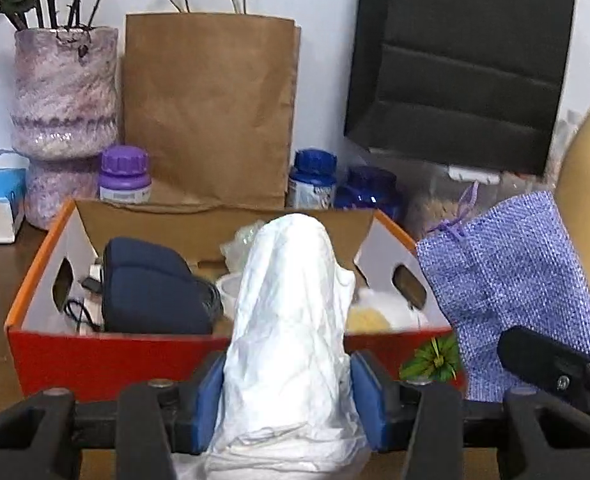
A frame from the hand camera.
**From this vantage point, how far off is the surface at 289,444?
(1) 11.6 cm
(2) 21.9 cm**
(1) 11.6 cm

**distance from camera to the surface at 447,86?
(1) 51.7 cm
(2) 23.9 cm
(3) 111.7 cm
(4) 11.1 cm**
(1) 51.7 cm

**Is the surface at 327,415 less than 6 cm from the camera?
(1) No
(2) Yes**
(1) No

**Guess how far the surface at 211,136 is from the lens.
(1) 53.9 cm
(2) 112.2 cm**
(1) 53.9 cm

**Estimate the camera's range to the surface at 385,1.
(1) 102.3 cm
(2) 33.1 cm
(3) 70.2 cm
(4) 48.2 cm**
(4) 48.2 cm

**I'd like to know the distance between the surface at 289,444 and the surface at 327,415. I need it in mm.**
13 mm

